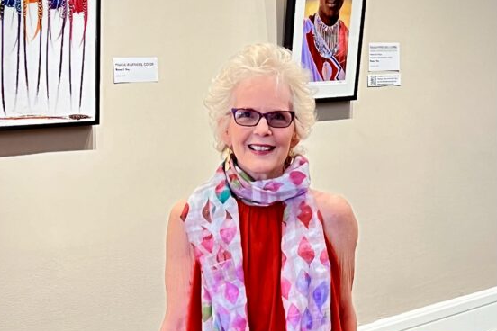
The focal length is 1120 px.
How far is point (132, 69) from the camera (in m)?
4.086
